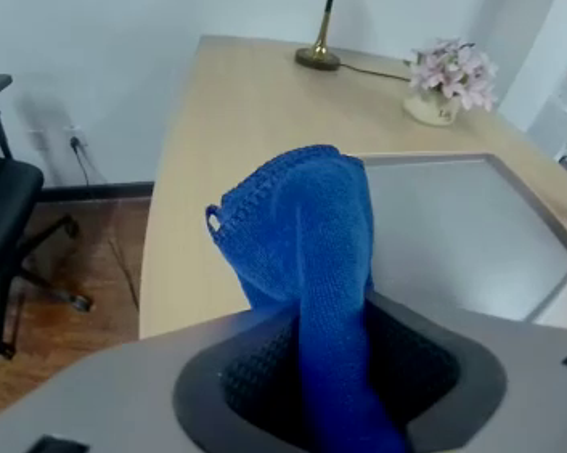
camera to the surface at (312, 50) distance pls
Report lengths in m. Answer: 0.539 m
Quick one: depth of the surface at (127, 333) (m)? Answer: 0.822 m
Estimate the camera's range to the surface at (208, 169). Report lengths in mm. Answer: 283 mm
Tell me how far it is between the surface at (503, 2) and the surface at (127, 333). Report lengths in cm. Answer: 214.8 cm
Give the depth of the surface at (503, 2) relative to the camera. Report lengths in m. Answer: 0.528 m
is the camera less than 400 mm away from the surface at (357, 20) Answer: no
